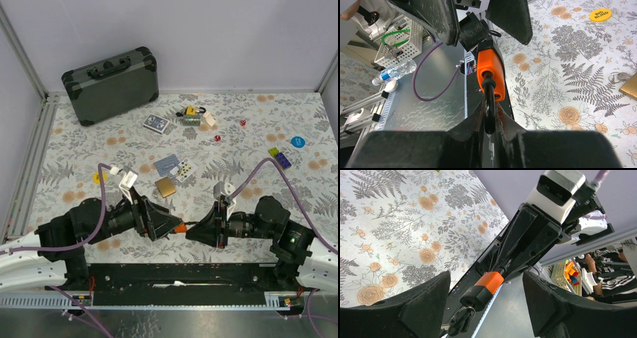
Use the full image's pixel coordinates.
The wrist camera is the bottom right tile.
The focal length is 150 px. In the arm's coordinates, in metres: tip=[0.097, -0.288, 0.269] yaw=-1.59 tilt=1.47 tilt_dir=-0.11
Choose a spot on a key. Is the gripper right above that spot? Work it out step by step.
Key: pixel (468, 304)
Where the gripper would land: (403, 312)
Gap right in the picture ~ 0.000 m
Gap up in the picture ~ -0.024 m, after correcting for the viewing angle (in raw pixels, the point is above the landing spot)
Picture right, in the arm's axes = (cos(yaw), sin(yaw)) = (cos(-1.59), sin(-1.59)) = (-0.019, -1.000)
Picture up, in the arm's axes = (-sin(yaw), cos(yaw)) = (1.000, -0.019)
Move = gap right * picture right + gap up * picture up = 0.000 * (-0.019, -1.000) + (-0.024) * (1.000, -0.019) = (-0.024, 0.000) m
Target = tip + move = (0.097, -0.288) + (-0.024, 0.000) = (0.073, -0.288) m
Distance to move = sqrt((-0.024)**2 + 0.000**2) = 0.024 m
Lined up (within 0.02 m)? 0.024 >= 0.02, so no
